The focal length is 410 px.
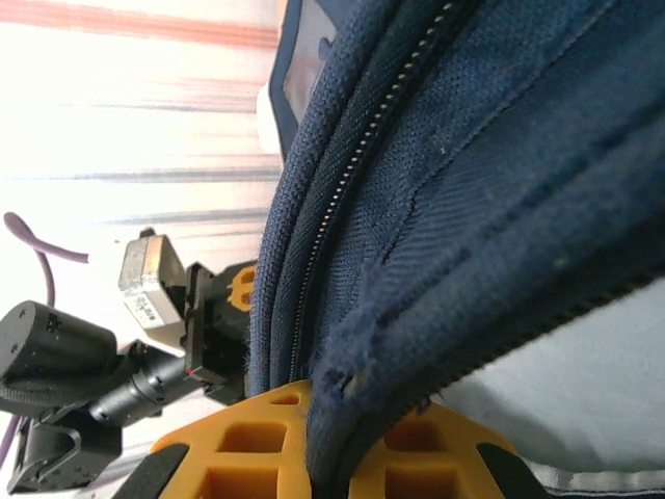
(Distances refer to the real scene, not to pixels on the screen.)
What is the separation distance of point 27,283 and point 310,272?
71.5 cm

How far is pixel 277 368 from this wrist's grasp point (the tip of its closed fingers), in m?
0.01

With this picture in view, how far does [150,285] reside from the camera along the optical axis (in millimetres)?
223

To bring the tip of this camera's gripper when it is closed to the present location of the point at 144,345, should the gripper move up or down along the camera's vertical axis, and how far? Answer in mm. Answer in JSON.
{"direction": "down", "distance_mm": 38}

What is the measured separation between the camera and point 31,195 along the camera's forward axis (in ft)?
1.98

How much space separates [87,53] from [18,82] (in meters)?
0.10

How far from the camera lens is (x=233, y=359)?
0.884 ft

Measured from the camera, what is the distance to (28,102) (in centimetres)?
57.5

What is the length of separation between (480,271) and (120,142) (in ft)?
2.30

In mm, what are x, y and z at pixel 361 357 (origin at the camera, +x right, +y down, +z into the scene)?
(4, 14, 52)

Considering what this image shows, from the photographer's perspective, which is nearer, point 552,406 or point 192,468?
point 192,468

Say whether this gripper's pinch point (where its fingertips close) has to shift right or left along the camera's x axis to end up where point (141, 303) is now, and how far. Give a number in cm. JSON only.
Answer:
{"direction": "left", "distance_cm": 10.6}

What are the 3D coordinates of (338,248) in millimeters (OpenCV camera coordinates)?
(2, 0, 82)

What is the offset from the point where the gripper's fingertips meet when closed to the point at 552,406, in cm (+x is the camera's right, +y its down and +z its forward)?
(9.9, 3.8, 8.9)

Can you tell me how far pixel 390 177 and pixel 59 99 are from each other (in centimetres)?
68.5

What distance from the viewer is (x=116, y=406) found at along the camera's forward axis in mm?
299

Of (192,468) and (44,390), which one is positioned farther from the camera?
(44,390)

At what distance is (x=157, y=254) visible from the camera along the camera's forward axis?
0.23m

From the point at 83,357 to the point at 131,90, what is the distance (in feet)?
1.61

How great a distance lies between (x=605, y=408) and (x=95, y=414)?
32.4 centimetres

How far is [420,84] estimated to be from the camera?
2.59 inches

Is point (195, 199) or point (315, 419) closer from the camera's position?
point (315, 419)

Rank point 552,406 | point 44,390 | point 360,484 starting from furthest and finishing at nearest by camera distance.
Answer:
point 44,390
point 552,406
point 360,484

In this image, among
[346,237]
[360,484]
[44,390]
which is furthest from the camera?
[44,390]

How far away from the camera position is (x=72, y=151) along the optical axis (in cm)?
60.9

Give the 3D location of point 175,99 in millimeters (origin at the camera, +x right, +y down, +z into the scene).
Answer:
(-246, -235, 647)

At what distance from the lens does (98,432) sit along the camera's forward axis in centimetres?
30.6
